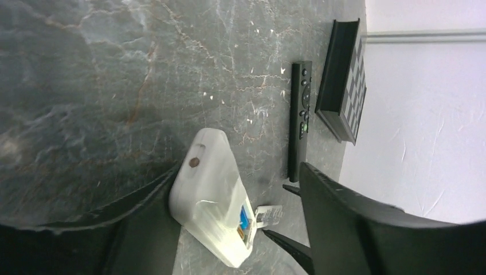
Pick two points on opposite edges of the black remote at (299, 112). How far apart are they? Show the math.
Actual size ≈ 15.1 cm
Edges: (297, 181), (302, 61)
Size in the image = sqrt((302 - 297)^2 + (181 - 61)^2) = 120 px
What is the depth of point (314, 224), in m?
0.118
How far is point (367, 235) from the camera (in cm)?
6.8
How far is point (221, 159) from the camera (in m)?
0.129
